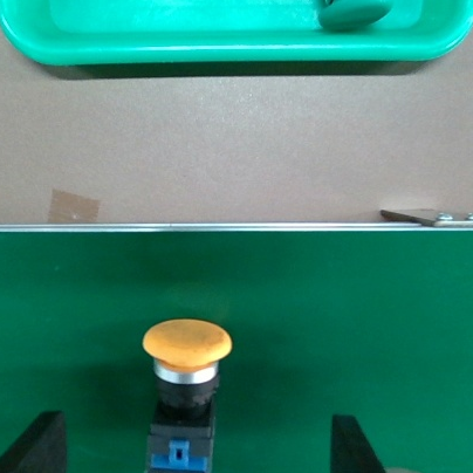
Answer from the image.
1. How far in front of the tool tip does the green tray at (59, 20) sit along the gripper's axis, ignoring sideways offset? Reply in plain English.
Along the tool axis, the green tray at (59, 20) sits beyond the tool tip by 11.2 centimeters.
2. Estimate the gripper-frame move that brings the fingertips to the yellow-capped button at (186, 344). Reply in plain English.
The fingertips will meet the yellow-capped button at (186, 344) after a gripper-frame move of 0.8 centimeters left, 2.1 centimeters up and 3.2 centimeters forward.
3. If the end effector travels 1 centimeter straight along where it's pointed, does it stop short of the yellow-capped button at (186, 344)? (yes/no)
yes
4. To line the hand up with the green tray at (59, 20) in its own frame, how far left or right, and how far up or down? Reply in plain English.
The sideways and vertical offset from the gripper's axis to the green tray at (59, 20) is 8.6 centimeters left and 18.4 centimeters up.
